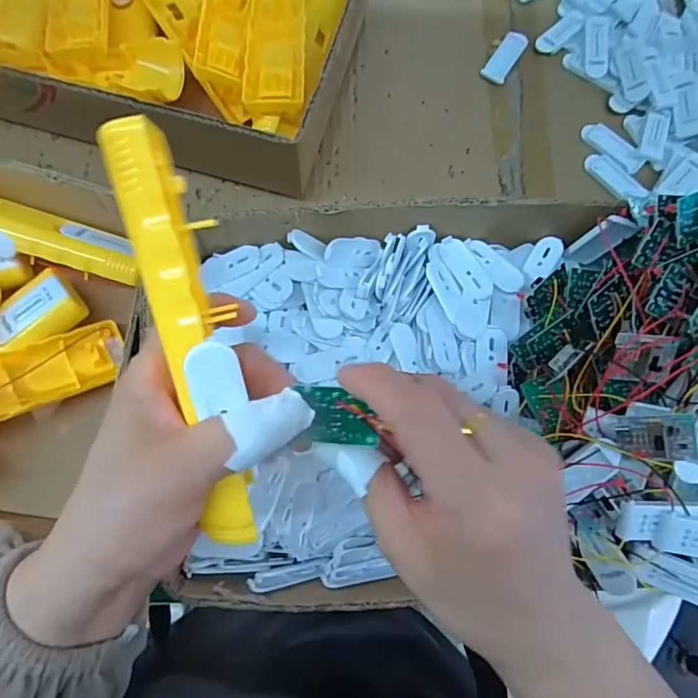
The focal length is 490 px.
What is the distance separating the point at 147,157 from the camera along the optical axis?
161 mm

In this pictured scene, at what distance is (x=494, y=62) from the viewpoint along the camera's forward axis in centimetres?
44.5

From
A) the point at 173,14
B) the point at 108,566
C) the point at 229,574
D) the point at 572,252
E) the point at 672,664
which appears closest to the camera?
the point at 108,566

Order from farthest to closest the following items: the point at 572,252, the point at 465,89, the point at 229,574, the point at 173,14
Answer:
the point at 465,89 > the point at 173,14 > the point at 572,252 > the point at 229,574

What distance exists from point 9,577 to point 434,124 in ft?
1.409

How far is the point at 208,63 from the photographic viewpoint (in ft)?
1.160

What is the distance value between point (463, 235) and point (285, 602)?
26.2 cm

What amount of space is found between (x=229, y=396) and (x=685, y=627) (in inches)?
49.47

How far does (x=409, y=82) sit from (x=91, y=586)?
1.464 feet

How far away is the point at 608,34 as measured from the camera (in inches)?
17.33

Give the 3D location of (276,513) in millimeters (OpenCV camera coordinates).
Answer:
(-44, 100, 296)

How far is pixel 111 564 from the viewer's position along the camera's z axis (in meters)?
0.178

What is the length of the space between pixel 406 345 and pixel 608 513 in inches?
5.87

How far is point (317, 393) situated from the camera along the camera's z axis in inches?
7.84

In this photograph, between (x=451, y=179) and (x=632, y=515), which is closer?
(x=632, y=515)

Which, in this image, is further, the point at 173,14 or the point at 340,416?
the point at 173,14

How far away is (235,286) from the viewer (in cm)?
33.2

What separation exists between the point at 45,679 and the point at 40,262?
0.264 metres

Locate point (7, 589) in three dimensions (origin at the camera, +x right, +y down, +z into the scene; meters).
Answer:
(-0.131, 0.092, 0.186)

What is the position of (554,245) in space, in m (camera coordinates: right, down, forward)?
(0.144, -0.073, 0.341)

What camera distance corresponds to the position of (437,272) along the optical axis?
0.330 m

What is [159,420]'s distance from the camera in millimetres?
193
